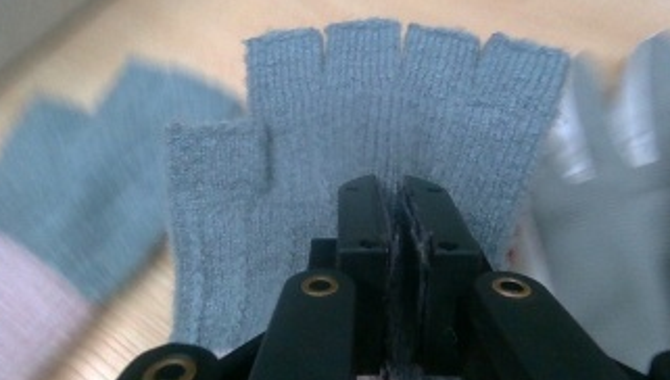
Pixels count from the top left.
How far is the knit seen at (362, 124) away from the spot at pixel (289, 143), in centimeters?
The distance is about 2.0 centimeters.
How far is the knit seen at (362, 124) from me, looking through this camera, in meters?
The depth is 0.111 meters.
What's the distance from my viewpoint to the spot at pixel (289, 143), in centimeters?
11.9 centimeters from the camera.
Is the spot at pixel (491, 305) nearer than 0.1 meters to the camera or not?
yes
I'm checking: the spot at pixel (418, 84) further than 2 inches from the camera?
yes
